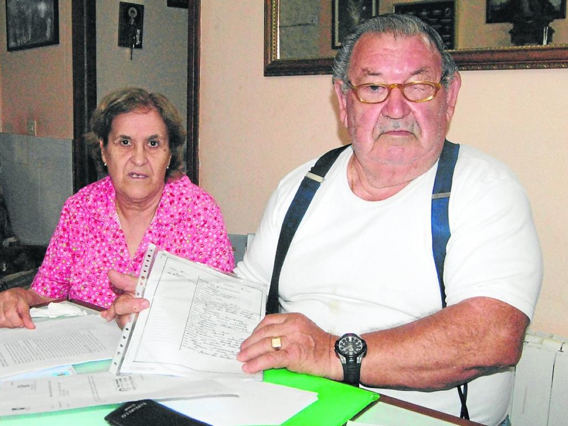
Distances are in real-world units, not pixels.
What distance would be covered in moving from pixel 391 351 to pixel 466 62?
1.01m

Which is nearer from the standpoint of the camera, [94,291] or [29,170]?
[94,291]

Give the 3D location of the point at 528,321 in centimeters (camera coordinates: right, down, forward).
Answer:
(48, 21, 116)

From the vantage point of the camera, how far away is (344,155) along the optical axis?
1.60 meters

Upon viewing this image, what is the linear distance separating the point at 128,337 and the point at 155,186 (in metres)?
0.95

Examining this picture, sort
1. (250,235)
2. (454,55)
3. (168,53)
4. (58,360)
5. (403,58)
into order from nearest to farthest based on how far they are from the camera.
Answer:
(58,360), (403,58), (454,55), (250,235), (168,53)

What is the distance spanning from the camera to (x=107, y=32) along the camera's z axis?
345 centimetres

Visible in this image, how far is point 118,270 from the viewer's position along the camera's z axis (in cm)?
189

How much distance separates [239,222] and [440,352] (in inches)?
58.8

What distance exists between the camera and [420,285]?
1.29 meters

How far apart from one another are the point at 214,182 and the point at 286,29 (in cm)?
74

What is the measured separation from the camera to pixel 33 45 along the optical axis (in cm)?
366

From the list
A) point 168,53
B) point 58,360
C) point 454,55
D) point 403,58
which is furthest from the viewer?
point 168,53

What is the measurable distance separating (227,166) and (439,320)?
5.12ft

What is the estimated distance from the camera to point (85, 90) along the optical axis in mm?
3357

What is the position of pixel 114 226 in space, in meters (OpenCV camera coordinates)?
(-0.54, 0.04, 1.91)

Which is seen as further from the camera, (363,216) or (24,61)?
(24,61)

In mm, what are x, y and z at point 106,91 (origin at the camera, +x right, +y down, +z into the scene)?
(-1032, -706, 3484)

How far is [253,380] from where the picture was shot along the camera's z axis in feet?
3.38

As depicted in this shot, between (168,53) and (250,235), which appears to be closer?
(250,235)

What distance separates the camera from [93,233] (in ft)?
6.24

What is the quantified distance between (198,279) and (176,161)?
96cm

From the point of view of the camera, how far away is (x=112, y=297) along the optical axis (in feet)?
6.08
